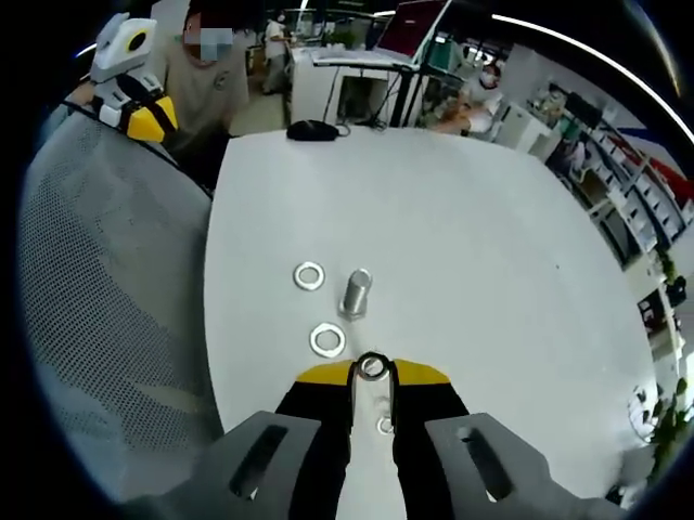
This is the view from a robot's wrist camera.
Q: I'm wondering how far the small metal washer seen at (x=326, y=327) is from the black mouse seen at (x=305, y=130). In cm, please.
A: About 39.9 cm.
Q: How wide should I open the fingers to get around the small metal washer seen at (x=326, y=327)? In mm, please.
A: About 35 mm.
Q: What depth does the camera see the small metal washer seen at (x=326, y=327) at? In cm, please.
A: About 22.5 cm.
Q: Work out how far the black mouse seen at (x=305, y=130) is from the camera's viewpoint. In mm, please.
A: About 415 mm.
